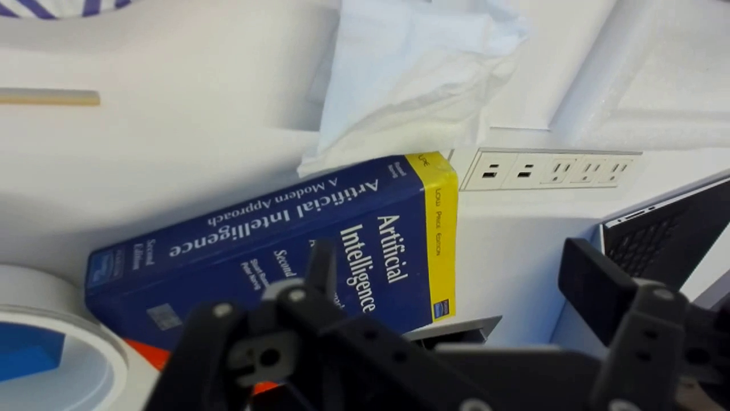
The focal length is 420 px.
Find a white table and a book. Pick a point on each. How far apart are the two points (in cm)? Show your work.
White table: at (199, 85), depth ~ 22.6 cm
Book: at (279, 234), depth ~ 26.1 cm
Offset in the image plane ~ 9.0 cm
Depth offset = 26.1 - 22.6 = 3.5 cm
Total distance = sqrt(offset in the image plane**2 + depth offset**2) = sqrt(9.0**2 + 3.5**2) = 9.7 cm
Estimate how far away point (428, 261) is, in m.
0.333
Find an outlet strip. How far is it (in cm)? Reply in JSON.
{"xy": [539, 170], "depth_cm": 37.0}
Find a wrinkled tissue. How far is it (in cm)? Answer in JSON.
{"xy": [411, 80], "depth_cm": 26.8}
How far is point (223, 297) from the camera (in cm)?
28.0
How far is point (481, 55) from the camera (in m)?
0.273
